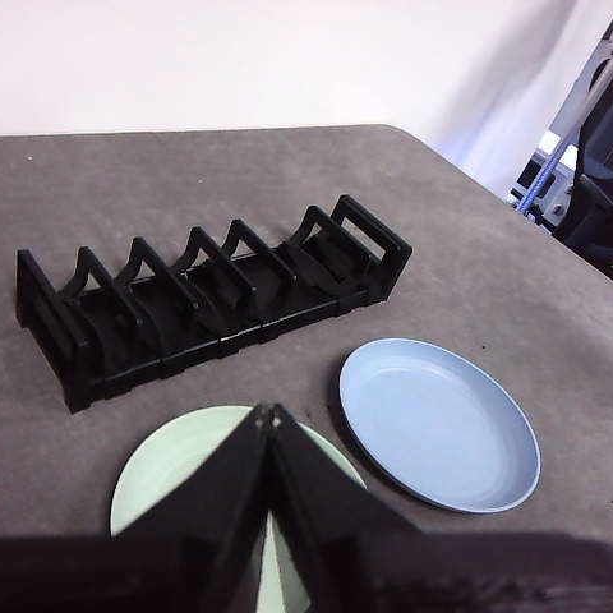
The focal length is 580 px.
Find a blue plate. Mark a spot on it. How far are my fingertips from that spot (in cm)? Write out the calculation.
Where the fingertips would meet: at (267, 424), depth ≈ 13.3 cm
Blue plate: at (438, 424), depth ≈ 56.9 cm
Forward = object depth - fingertip depth = 56.9 - 13.3 = 43.6 cm
Right of the fingertips ≈ 16.7 cm
Down from the fingertips ≈ 8.8 cm
Total distance = √(forward² + right² + down²) = √(43.6² + 16.7² + 8.8²) = 47.5 cm
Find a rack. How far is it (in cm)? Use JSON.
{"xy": [125, 332], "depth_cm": 49.6}
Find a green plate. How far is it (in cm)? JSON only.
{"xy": [169, 456], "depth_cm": 45.1}
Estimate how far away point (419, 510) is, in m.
0.490
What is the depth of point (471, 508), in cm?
48.8
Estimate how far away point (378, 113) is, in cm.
115.4
